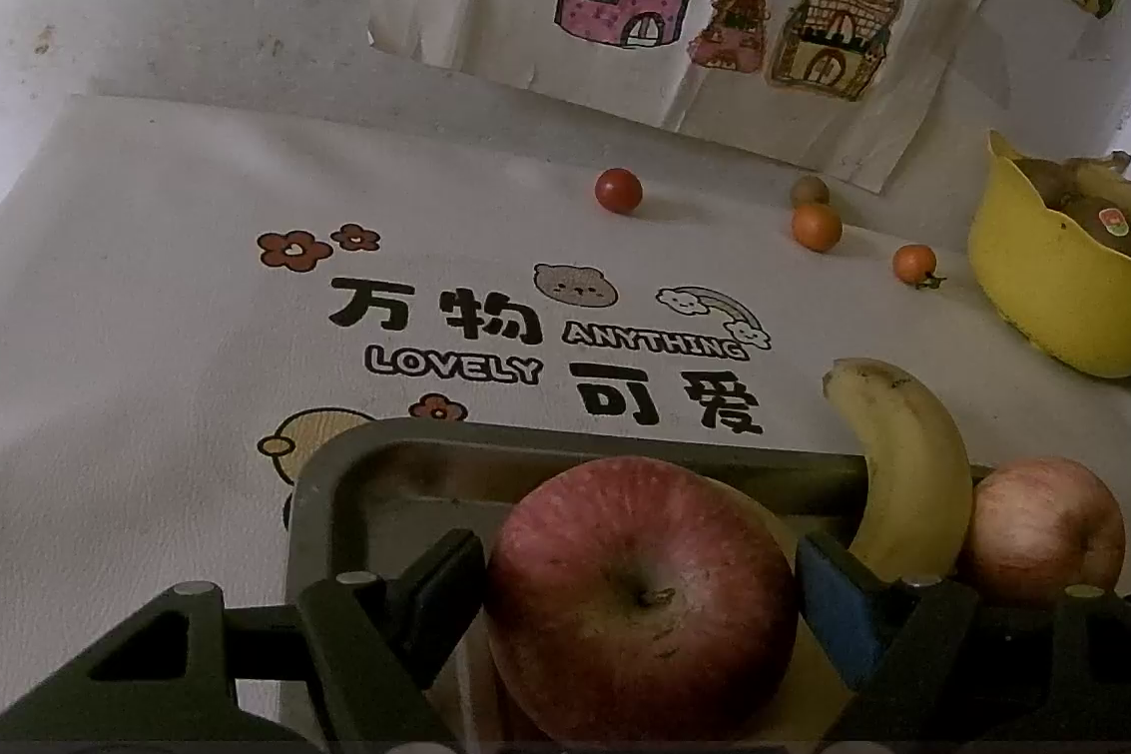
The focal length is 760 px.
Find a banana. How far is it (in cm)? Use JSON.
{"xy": [917, 464], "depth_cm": 24.6}
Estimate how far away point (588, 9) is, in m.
0.388
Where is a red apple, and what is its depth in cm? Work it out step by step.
Pixel: (640, 600)
Endpoints: (487, 602), (794, 595)
Size in the image = √((794 - 487)² + (602 - 595)²) = 307 px
Real size ≈ 5.8 cm
Depth = focal length · real size / size in the image = 760 · 5.8 / 307 = 14.4 cm
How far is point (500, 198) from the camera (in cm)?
37.4
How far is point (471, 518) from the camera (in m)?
0.212
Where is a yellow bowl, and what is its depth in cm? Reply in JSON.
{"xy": [1100, 312], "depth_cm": 40.9}
